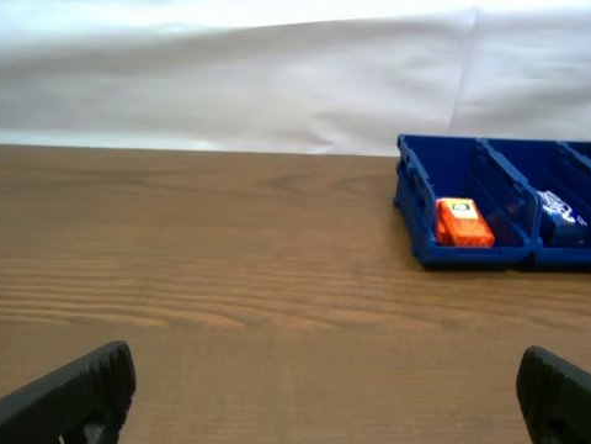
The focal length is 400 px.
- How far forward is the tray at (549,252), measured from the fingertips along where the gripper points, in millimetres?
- 260 mm
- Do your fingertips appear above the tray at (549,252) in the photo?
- No
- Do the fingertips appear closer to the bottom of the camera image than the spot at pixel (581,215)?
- Yes
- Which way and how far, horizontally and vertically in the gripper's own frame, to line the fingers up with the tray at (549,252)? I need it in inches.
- Right: 7.8 in / down: 4.5 in
